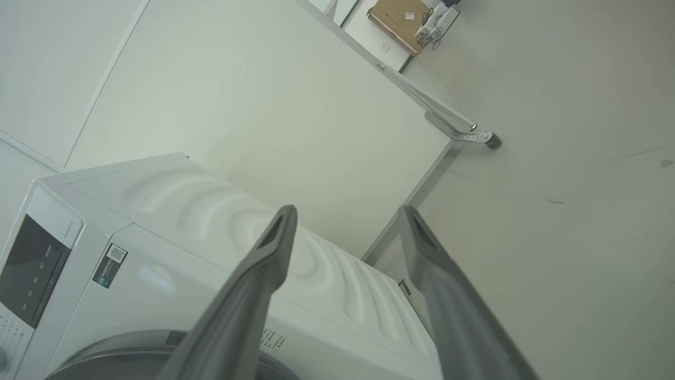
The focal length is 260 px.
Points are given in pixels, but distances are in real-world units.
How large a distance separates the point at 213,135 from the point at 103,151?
0.357 meters

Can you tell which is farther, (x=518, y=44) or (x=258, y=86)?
(x=518, y=44)

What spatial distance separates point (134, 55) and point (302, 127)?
0.547 meters

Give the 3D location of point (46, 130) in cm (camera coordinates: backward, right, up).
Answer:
(-76.3, -90.2, 24.2)

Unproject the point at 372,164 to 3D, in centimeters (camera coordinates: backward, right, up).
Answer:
(-97.5, 13.4, 16.8)

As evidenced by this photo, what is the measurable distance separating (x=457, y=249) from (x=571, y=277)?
309mm

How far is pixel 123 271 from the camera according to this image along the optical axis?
34.1 centimetres

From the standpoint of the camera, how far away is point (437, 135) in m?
0.982

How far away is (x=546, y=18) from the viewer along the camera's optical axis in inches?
39.53

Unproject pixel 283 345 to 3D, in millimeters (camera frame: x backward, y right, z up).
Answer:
(-401, -83, -212)

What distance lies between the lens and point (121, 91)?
79.0 centimetres

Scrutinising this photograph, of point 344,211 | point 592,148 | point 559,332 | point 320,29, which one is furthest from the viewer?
point 344,211

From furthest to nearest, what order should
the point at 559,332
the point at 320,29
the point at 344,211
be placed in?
the point at 344,211 > the point at 320,29 > the point at 559,332

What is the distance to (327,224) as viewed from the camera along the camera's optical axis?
1.017m

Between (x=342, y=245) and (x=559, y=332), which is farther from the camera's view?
(x=342, y=245)

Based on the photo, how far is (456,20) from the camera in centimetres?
220.6

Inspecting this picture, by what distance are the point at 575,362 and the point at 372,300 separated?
1.313 ft

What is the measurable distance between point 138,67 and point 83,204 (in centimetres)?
66.8

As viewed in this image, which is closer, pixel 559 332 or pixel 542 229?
pixel 559 332

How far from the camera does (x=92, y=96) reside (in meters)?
0.778

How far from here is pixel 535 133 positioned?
747mm

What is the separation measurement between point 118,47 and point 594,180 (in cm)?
129.9

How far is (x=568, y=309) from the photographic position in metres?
0.452
